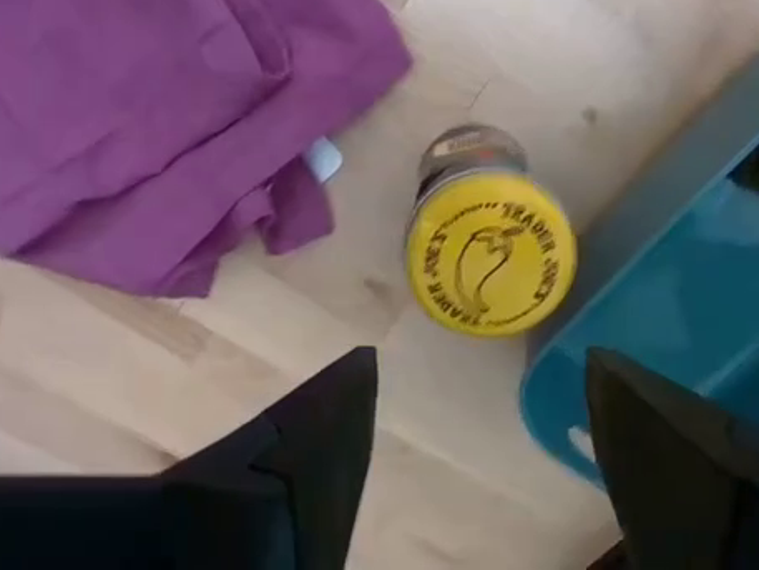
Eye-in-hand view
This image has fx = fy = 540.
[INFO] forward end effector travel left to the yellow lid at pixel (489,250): 0.047 meters
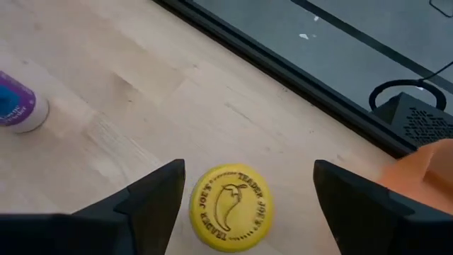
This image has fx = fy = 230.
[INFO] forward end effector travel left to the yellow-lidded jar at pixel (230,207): 0.009 meters
